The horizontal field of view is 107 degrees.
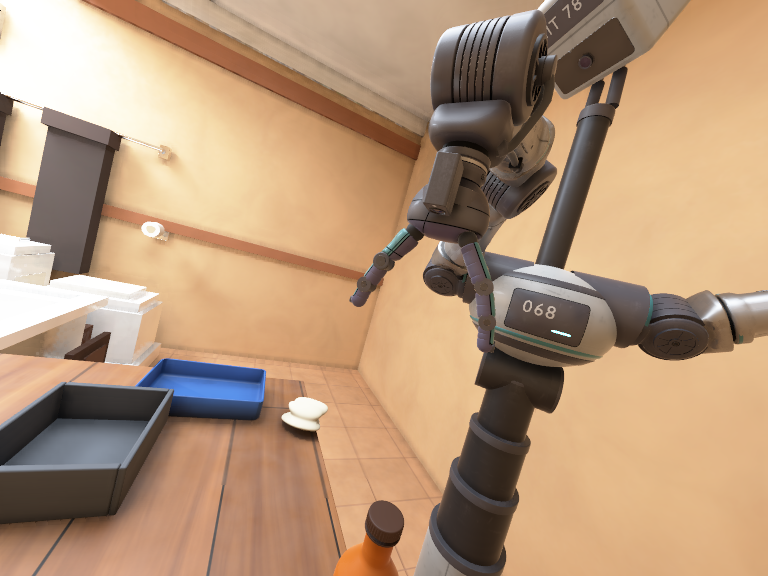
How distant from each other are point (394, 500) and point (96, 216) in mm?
2601

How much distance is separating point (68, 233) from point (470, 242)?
2.730 metres

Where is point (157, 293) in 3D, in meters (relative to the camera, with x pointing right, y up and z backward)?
(-1.634, -0.040, -2.052)

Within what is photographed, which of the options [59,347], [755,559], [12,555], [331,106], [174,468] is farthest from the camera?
[331,106]

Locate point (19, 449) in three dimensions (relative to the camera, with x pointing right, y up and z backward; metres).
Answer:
(-0.392, -0.174, -0.306)

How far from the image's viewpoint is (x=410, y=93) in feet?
8.012

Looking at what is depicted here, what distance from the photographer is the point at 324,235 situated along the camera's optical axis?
8.639 feet

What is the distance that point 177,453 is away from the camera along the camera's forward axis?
0.363 m

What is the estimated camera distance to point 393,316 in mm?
2520

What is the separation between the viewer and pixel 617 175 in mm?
1101

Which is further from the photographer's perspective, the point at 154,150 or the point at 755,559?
the point at 154,150

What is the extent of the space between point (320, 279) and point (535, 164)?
249.3 cm

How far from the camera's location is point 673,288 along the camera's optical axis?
87.9 cm

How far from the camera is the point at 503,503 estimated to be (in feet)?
1.704

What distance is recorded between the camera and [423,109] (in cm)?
261.7

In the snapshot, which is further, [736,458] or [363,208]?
[363,208]

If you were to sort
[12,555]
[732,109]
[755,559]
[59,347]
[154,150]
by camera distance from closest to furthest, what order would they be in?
[12,555]
[755,559]
[732,109]
[59,347]
[154,150]

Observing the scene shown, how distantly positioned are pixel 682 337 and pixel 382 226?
8.348 feet

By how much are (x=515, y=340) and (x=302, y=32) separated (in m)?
2.675

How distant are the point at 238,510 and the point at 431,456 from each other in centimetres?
162.2

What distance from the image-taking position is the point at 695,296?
1.478 feet

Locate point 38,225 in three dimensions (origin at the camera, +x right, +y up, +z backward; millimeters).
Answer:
(-2195, 397, -1808)

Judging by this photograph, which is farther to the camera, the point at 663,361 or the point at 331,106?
the point at 331,106
